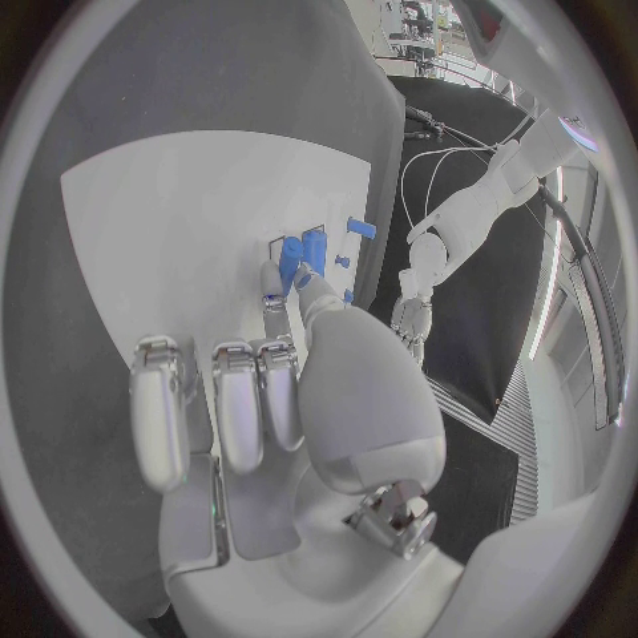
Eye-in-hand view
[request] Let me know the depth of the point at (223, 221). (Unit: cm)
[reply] 10.7
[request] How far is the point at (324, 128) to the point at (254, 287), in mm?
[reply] 165
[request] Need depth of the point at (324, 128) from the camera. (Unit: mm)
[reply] 159
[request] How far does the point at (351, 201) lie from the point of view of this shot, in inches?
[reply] 10.5
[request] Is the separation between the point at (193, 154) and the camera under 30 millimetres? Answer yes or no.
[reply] No.
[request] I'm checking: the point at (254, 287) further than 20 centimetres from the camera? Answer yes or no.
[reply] No.
